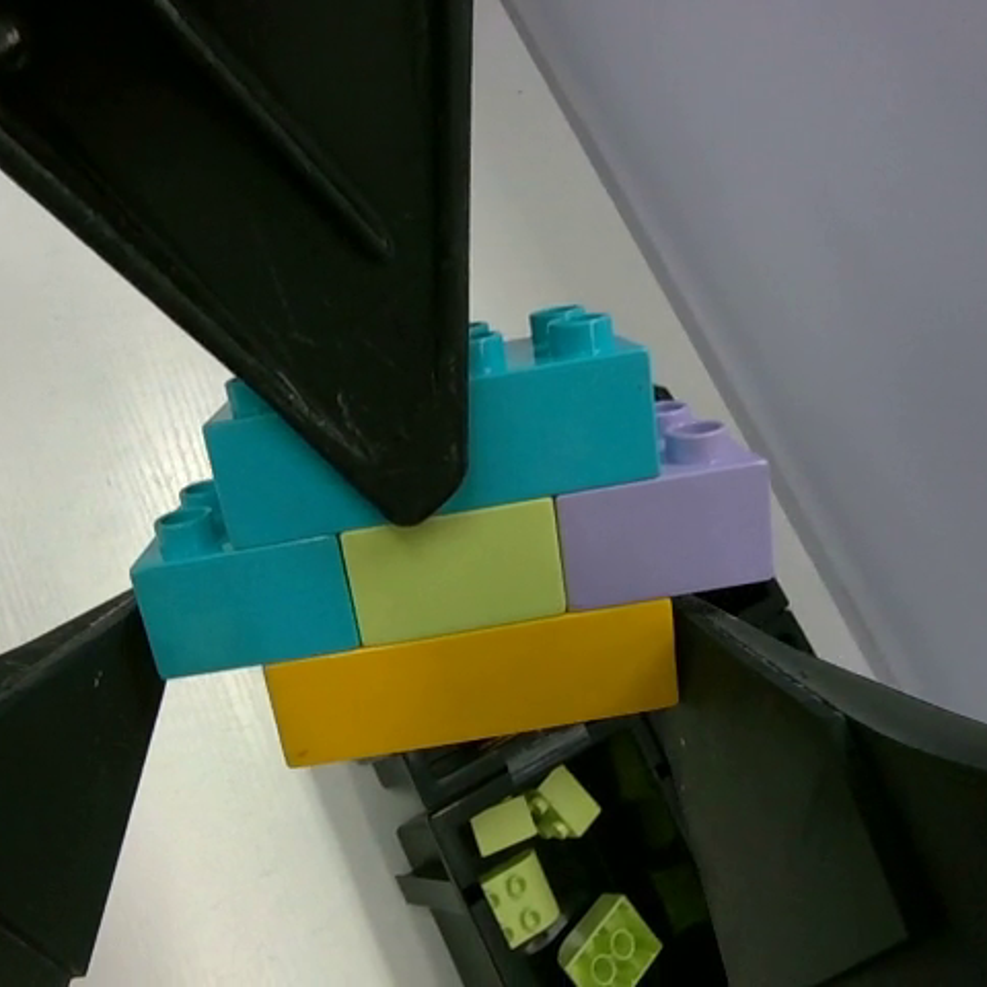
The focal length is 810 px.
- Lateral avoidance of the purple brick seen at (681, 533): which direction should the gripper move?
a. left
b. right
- a
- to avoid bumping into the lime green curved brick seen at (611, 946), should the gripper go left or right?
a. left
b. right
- a
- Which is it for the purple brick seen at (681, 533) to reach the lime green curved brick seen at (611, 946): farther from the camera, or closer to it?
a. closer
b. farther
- b
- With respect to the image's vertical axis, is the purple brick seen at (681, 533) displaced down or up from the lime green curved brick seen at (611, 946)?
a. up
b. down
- a
